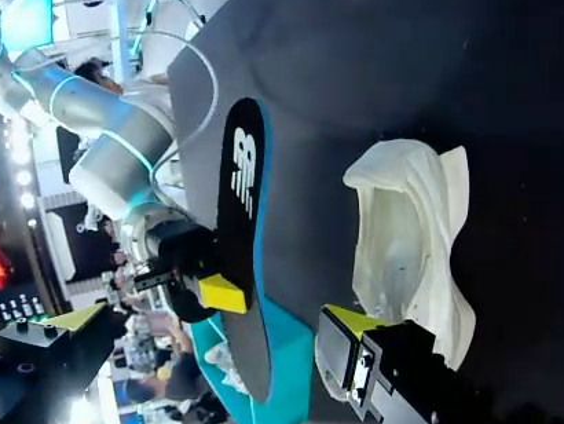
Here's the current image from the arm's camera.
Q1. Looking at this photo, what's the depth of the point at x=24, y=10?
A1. 613 millimeters

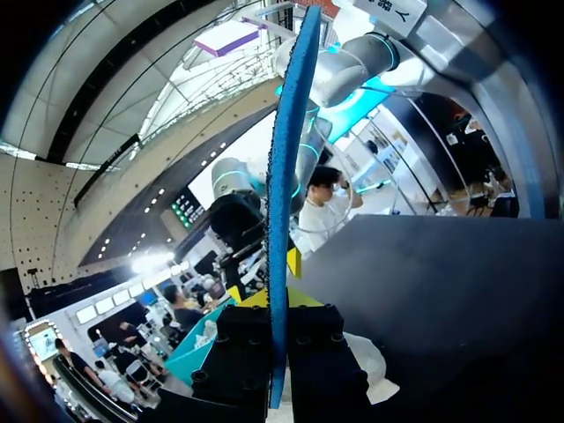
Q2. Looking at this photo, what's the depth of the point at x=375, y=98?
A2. 1076 millimeters

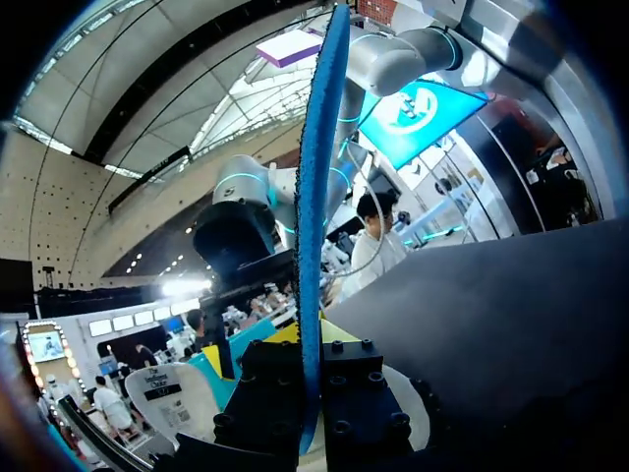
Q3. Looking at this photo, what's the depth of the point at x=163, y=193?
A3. 5150 millimeters

